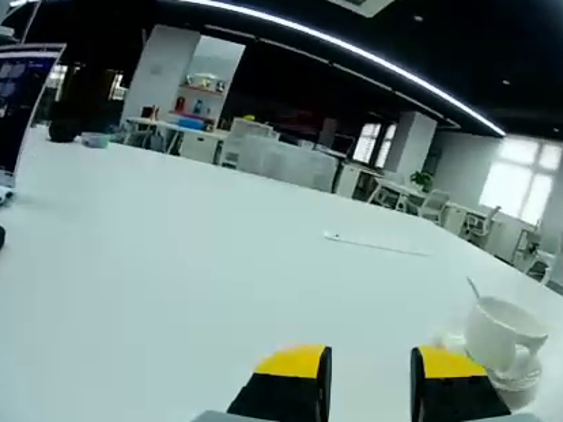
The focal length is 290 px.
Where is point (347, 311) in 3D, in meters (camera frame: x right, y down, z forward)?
(0.076, 0.122, 0.328)

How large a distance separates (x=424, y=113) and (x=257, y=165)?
569.7cm

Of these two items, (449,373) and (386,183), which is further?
(386,183)

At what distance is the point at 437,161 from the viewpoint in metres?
6.288

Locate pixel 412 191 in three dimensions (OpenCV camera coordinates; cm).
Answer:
(199.3, -31.3, 405.9)

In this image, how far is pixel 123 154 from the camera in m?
0.854

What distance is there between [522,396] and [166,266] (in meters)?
0.436

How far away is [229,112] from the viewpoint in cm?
530.1

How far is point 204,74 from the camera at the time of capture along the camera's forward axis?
374.8 centimetres

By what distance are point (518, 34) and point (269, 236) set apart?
9.572ft

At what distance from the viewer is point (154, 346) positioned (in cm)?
20.0

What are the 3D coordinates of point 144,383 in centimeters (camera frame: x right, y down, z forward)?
(-10.7, 11.6, 16.2)

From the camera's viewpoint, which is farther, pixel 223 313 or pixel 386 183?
pixel 386 183

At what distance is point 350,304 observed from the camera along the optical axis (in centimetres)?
34.6

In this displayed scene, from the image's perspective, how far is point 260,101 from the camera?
17.522 ft

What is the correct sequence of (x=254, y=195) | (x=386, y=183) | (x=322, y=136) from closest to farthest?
(x=254, y=195)
(x=386, y=183)
(x=322, y=136)

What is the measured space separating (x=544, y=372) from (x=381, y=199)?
473.9cm

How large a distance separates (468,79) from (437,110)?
2325mm

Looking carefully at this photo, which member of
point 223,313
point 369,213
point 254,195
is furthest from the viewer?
point 369,213

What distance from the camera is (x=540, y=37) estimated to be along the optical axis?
1415mm

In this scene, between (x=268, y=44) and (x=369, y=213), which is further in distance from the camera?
(x=268, y=44)

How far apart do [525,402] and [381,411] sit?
17.7 centimetres

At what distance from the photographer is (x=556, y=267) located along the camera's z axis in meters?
1.242
